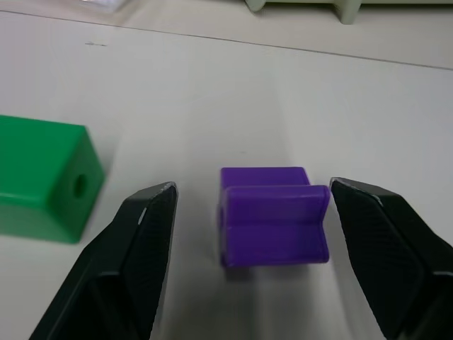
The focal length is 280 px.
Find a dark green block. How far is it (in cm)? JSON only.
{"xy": [44, 179], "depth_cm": 7.4}
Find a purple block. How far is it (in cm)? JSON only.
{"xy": [275, 214], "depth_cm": 8.1}
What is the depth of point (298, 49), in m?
0.19
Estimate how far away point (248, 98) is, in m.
0.15
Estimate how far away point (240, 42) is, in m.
0.18
